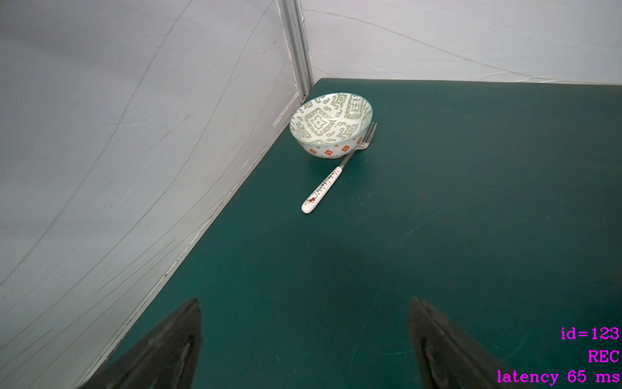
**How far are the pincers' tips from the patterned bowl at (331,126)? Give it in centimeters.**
31.7 centimetres

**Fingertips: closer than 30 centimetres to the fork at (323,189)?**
Yes

